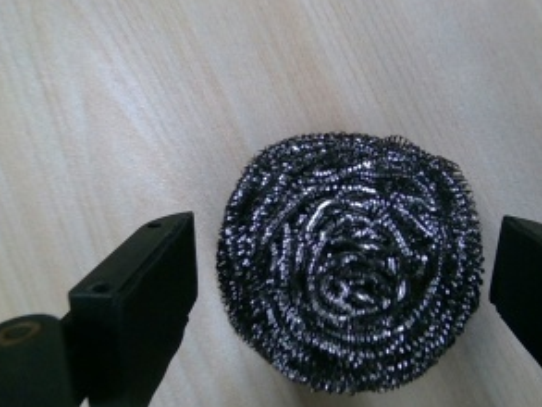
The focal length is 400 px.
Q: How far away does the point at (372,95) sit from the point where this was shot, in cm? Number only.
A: 11.7
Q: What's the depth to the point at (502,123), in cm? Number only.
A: 11.1
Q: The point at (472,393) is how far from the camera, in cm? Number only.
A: 11.2
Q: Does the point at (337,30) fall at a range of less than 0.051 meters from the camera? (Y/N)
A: N.
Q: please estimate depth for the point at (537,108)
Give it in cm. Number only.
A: 11.0
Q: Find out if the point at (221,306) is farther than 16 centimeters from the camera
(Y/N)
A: N.
